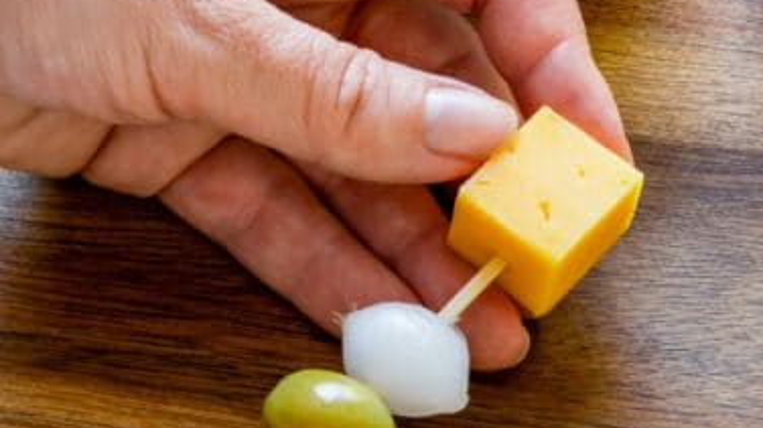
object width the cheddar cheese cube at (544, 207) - 0.025 m
